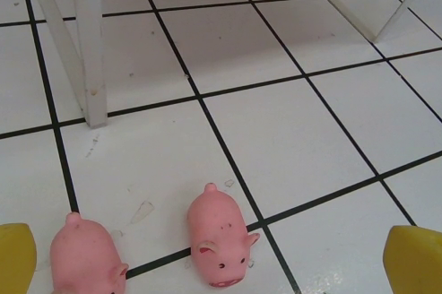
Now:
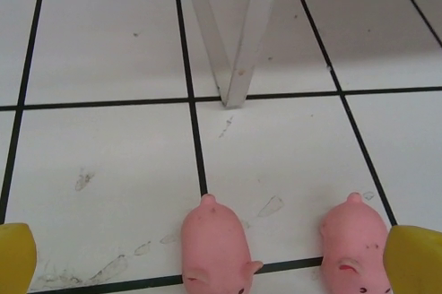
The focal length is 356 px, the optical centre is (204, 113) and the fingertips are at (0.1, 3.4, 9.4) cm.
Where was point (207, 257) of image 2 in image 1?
[73, 272]
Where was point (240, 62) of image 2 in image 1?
[89, 82]
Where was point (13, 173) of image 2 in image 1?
out of view
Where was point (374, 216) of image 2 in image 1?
[227, 199]
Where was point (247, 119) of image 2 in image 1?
[113, 135]
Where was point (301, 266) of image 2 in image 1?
[174, 259]
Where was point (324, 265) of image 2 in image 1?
[192, 253]
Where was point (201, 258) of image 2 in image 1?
[68, 274]
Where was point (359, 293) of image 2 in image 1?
[220, 269]
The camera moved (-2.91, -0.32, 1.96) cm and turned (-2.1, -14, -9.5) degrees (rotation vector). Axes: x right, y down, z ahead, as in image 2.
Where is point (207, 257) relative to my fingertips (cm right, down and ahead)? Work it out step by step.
Match in image 1: (73, 272)
Lens distortion: small
With the camera's turn undone = (73, 272) rotated by (2.1, 14, 9.5) degrees = (145, 232)
Disparity in x = 145 − 207 = -62 px
Pixels from centre = 145 − 204 = -59 px
Depth = (focal length × move right − pixels from centre × move ahead) ÷ disparity = (356 × (-2.91) − (-59) × 1.96) ÷ (-62) = (-1035.96 − (-115.64)) ÷ (-62) = -920.32 ÷ (-62) = 14.8 cm
Right of the camera = (x − centre x) × depth ÷ focal length = (207 − 204) × 14.8 ÷ 356 = 0.1 cm
Down from the camera = (y − centre y) × depth ÷ focal length = (257 − 113) × 14.8 ÷ 356 = 6.0 cm
Offset = (right, down, depth) − fingertips = (0.1, 6.0, 14.8) − (0.1, 3.4, 9.4) = (0.0, 2.6, 5.4) cm
Between the fingers? no
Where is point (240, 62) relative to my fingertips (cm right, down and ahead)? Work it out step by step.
Match in image 1: (89, 82)
Lens distortion: small
With the camera's turn undone = (89, 82) rotated by (2.1, 14, 9.5) degrees = (186, 60)
Disparity in x = 186 − 240 = -54 px
Pixels from centre = 186 − 204 = -18 px
Depth = (focal length × move right − pixels from centre × move ahead) ÷ disparity = (356 × (-2.91) − (-18) × 1.96) ÷ (-54) = (-1035.96 − (-35.28)) ÷ (-54) = -1000.68 ÷ (-54) = 18.5 cm
Right of the camera = (x − centre x) × depth ÷ focal length = (240 − 204) × 18.5 ÷ 356 = 1.9 cm
Down from the camera = (y − centre y) × depth ÷ focal length = (62 − 113) × 18.5 ÷ 356 = -2.7 cm
Offset = (right, down, depth) − fingertips = (1.9, -2.7, 18.5) − (0.1, 3.4, 9.4) = (1.8, -6.1, 9.1) cm
Between the fingers? no
